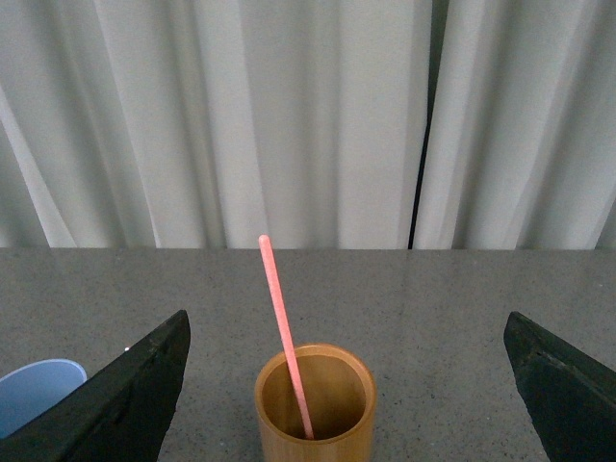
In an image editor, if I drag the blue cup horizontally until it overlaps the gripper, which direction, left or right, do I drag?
right

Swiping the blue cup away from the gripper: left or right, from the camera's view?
left

